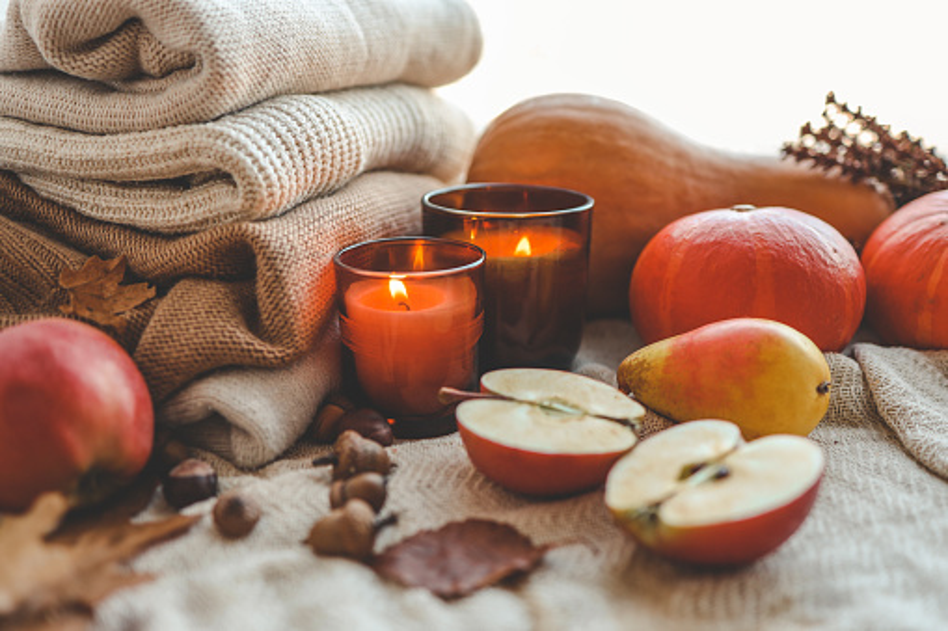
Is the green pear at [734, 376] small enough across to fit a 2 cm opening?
nope
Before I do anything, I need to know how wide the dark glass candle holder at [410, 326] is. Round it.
That'd be about 6 cm.
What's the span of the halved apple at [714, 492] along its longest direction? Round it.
Around 8 cm long.
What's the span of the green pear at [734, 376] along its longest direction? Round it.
Looks like 9 cm.
